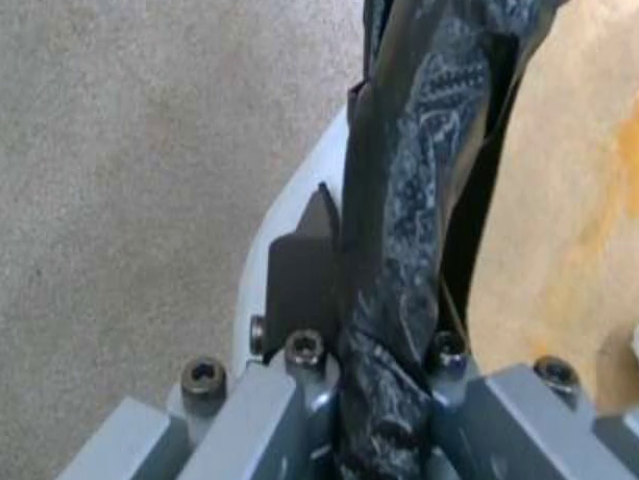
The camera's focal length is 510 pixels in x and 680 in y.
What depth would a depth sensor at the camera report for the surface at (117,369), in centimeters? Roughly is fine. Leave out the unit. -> 39
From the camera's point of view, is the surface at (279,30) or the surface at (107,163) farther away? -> surface at (279,30)
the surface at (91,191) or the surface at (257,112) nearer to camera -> surface at (91,191)
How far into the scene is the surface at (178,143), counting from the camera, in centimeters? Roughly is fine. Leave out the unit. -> 43
